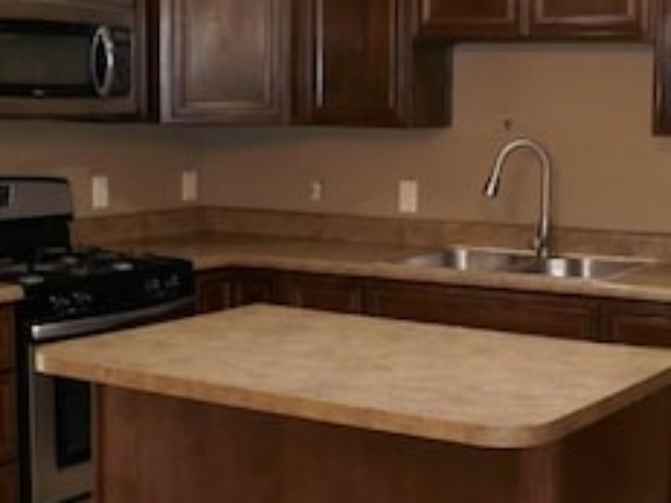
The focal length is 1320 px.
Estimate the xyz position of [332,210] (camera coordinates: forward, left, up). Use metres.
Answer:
(5.48, 0.01, 0.17)

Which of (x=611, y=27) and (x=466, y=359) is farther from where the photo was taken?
(x=611, y=27)

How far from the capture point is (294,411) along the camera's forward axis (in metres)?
2.61

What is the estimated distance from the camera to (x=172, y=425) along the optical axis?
3.04 m

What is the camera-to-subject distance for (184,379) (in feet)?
9.14

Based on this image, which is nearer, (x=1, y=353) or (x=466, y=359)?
(x=466, y=359)

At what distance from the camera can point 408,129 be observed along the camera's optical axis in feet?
16.9

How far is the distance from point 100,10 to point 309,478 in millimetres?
2461

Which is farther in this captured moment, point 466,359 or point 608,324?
point 608,324

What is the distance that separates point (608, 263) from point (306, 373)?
2.22m

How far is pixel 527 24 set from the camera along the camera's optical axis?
182 inches

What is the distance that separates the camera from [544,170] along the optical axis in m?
4.88

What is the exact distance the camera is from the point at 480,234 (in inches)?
199

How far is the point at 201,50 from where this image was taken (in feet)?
16.6

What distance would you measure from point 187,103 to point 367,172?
0.79m

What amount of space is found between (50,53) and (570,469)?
2691 millimetres

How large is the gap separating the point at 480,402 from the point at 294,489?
1.75ft

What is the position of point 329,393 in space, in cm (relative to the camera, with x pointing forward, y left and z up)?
(263, 1, -28)

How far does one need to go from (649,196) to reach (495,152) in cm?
65

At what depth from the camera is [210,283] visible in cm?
492

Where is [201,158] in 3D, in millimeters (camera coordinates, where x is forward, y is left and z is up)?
(5793, 566, 400)
